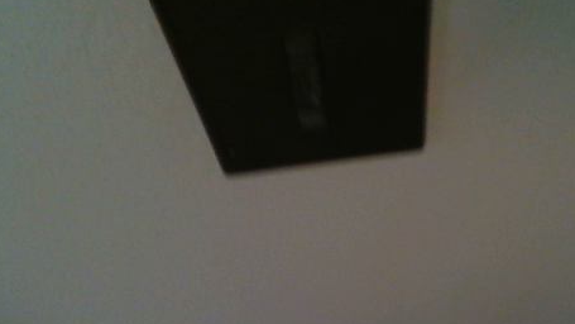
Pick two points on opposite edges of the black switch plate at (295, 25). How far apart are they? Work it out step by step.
Physical size: about 6.7 cm
Edges: (172, 49), (427, 49)
Apparent size = 427 - 172 = 255 px
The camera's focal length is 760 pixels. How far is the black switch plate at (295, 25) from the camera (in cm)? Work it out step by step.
Depth = focal length * physical size / apparent size = 760 * 6.7 / 255 = 20.0 cm
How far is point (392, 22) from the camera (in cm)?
19.6
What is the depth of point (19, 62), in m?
0.207
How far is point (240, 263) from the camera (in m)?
0.318
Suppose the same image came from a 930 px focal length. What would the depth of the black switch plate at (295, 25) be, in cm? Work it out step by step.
Depth = focal length * physical size / apparent size = 930 * 6.7 / 255 = 24.4 cm
